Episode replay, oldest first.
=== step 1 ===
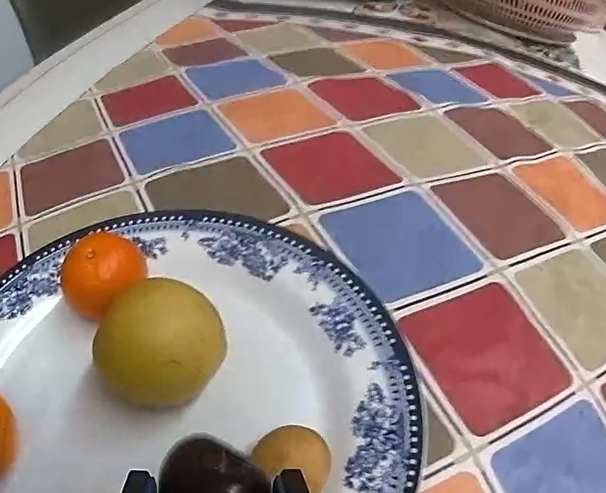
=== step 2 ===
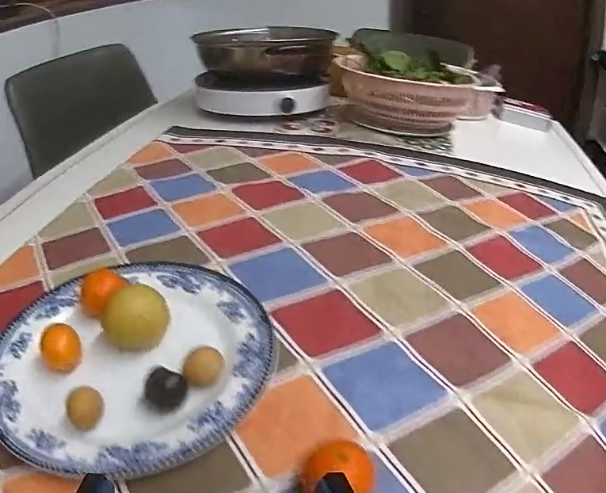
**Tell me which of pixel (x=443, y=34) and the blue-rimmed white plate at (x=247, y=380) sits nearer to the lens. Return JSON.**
{"value": "blue-rimmed white plate at (x=247, y=380)"}

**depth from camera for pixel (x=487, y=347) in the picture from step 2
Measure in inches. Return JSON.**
{"value_in": 14.4}

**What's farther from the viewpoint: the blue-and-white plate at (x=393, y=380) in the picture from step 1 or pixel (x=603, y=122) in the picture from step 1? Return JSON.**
{"value": "pixel (x=603, y=122) in the picture from step 1"}

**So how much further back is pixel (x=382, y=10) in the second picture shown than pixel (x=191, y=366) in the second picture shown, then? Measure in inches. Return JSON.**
{"value_in": 57.5}

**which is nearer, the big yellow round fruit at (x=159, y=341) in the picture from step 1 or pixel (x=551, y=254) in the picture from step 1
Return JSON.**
{"value": "big yellow round fruit at (x=159, y=341) in the picture from step 1"}

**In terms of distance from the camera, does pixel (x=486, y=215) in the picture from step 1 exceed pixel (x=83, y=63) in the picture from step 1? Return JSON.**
{"value": false}

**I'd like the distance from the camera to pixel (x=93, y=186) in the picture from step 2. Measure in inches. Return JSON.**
{"value_in": 23.7}

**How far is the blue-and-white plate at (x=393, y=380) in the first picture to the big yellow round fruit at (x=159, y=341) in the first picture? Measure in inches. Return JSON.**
{"value_in": 3.5}

